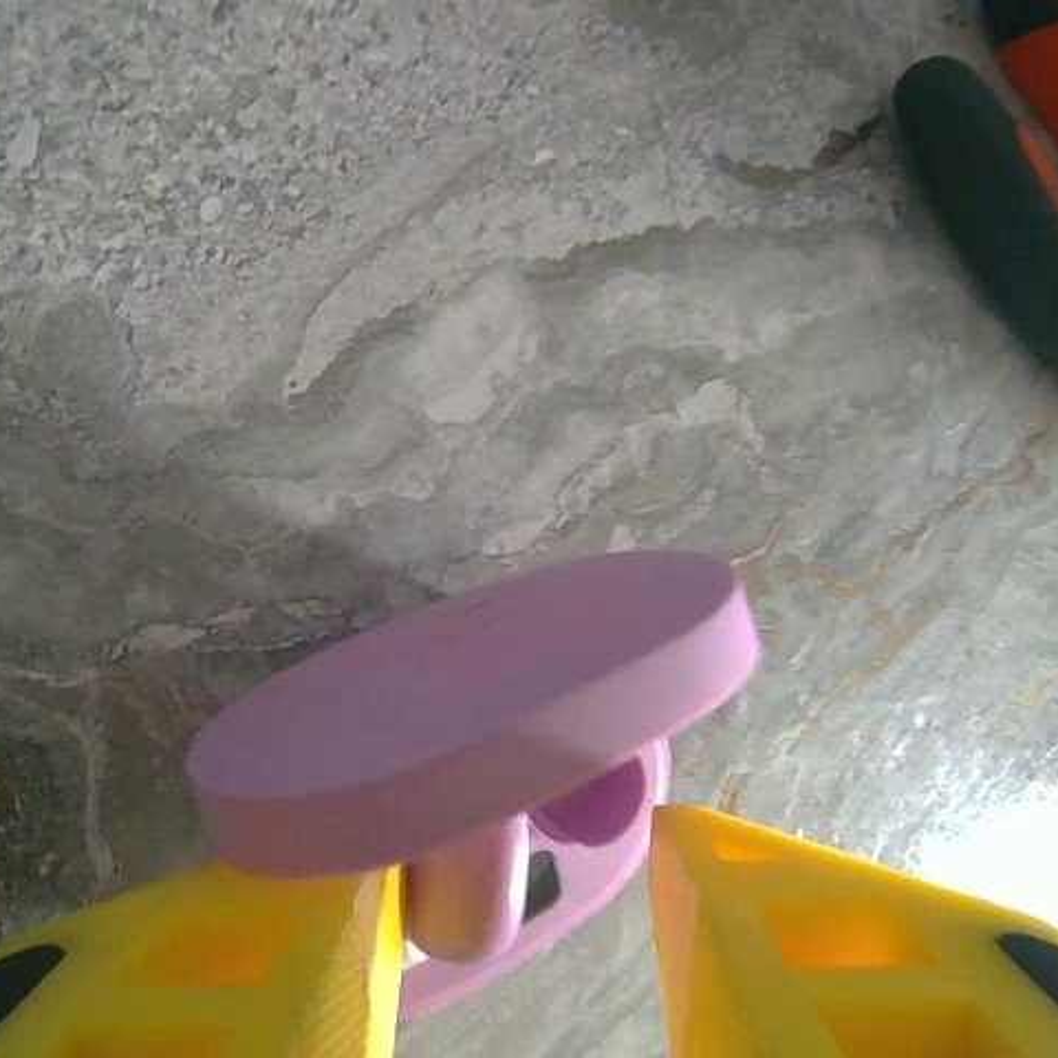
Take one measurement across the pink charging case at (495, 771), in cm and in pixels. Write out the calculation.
Physical span ≈ 4.5 cm
Opposite edges: (288, 876), (757, 641)
Span in pixels = √((757 − 288)² + (876 − 641)²) = 525 px
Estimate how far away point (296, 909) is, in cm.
7.0
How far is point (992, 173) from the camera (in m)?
0.150
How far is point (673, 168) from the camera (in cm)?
13.6
